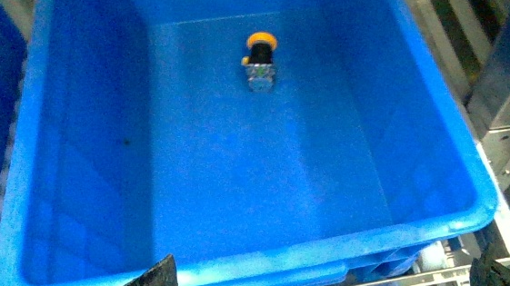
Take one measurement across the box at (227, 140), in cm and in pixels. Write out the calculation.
True size ≈ 34.4 cm
Edge pixels: (15, 140), (473, 140)
Size in pixels = 473 - 15 = 458 px
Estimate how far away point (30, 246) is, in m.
0.239
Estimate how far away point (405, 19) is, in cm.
34.7
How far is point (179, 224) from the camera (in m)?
0.409
